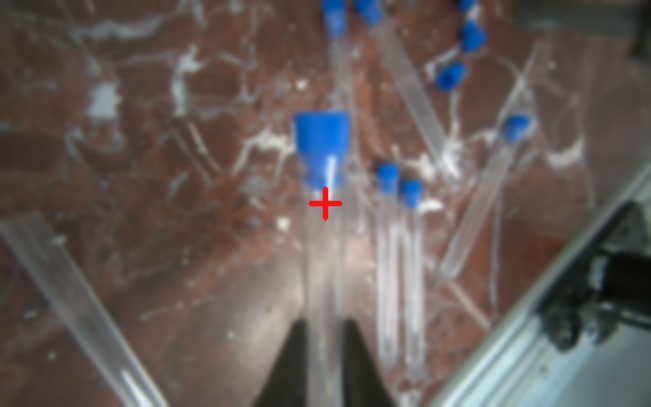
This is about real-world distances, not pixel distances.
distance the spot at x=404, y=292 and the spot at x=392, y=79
17.0 centimetres.

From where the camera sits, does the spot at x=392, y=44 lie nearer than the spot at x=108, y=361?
Nope.

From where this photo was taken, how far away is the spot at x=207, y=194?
15.1 centimetres.

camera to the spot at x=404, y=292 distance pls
20.3 centimetres.

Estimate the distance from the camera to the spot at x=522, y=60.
22.8 centimetres.

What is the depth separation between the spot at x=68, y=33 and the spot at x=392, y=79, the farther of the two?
6.2 centimetres.

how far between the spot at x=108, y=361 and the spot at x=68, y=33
18.0 centimetres.

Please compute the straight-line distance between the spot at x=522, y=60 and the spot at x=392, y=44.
15.1 centimetres.

